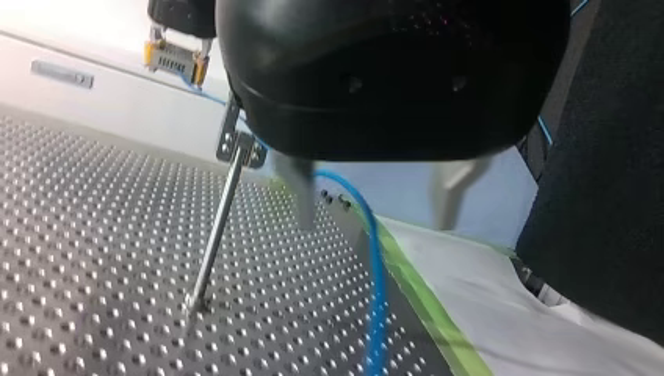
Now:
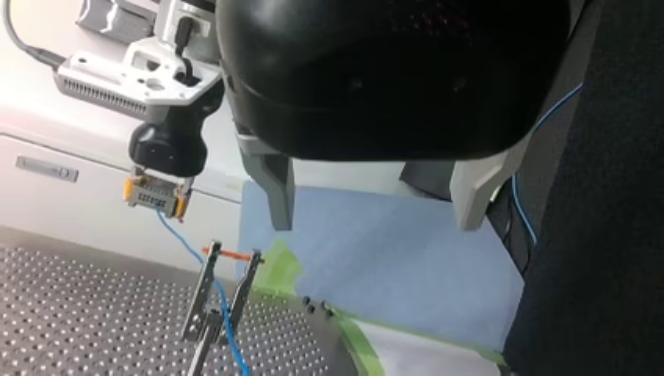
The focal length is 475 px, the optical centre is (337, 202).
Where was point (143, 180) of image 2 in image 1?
[162, 45]
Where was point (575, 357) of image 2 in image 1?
[588, 244]
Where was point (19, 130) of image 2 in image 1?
[31, 35]
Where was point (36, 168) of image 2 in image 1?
[51, 73]
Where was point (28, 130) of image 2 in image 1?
[41, 35]
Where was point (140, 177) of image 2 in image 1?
[159, 41]
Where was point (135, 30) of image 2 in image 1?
out of view
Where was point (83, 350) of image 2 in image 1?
[116, 206]
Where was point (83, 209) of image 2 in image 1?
[100, 115]
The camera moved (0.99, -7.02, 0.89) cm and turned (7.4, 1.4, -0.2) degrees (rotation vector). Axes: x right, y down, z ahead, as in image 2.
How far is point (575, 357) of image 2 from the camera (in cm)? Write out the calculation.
Same point in image 1: (588, 244)
Lens distortion: small
Corrected for the turn = (588, 244) rotated by (-7.4, -1.4, 0.2) degrees = (578, 307)
Shift in y = 307 − 357 = -50 px
Pixels from centre = 307 − 202 = 105 px
Depth = (focal length × move down − pixels from centre × move ahead) / shift = (475 × (-7.02) − 105 × 0.89) / (-50) = (-3334.5 − 93.45) / (-50) = -3427.95 / (-50) = 68.6 cm
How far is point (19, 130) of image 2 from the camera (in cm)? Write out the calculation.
Same point in image 1: (31, 35)
Lens distortion: small
Corrected for the turn = (31, 35) rotated by (-7.4, -1.4, 0.2) degrees = (26, 98)
Shift in y = 98 − 130 = -32 px
Pixels from centre = 98 − 202 = -104 px
Depth = (focal length × move down − pixels from centre × move ahead) / shift = (475 × (-7.02) − (-104) × 0.89) / (-32) = (-3334.5 − (-92.56)) / (-32) = -3241.94 / (-32) = 101.3 cm
